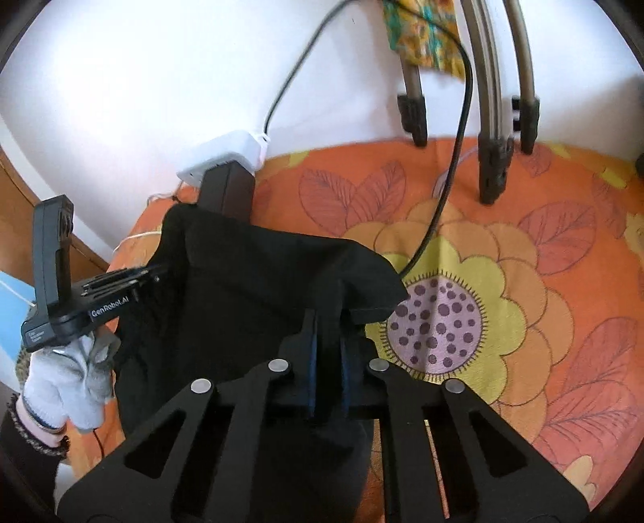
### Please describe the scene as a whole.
A black cloth lies on a bright orange fabric printed with large flowers and leaves, with the dark jaws of a gripper in the foreground. At the left, a gloved hand is beside a black handheld device, and a white box with a black cable rests near the cloth. Metal tubes with black fittings stand near a white wall in the background.

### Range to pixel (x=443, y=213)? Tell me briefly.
15.8 cm or so.

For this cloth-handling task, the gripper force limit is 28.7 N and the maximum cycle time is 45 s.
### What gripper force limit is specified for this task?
28.7 N

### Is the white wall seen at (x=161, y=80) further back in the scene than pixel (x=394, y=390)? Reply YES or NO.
YES

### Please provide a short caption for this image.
Gripper over black cloth on floral fabric

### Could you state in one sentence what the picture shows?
A black gripper is positioned over a dark cloth on an orange floral fabric, while a gloved hand holds a black device at the left.

